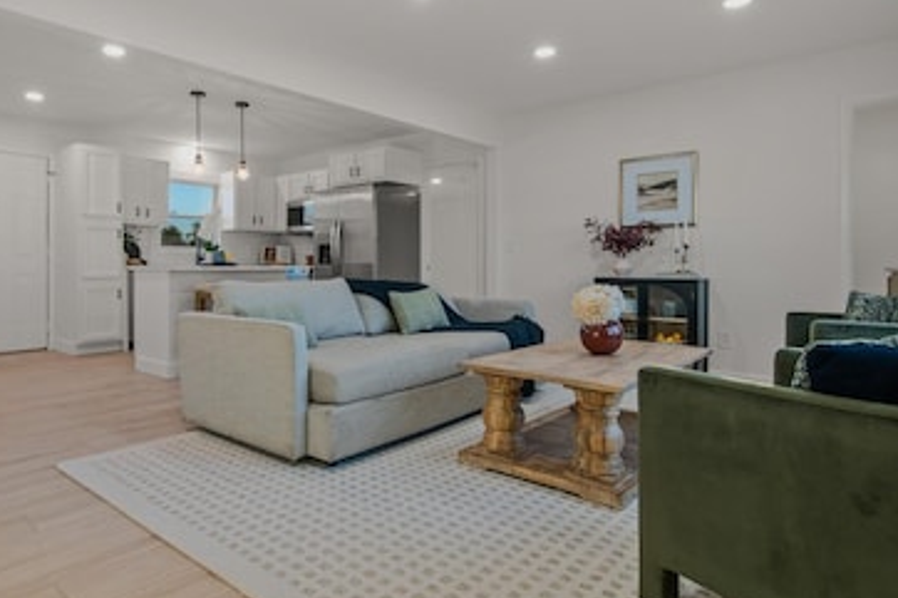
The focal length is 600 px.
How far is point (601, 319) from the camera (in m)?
2.83
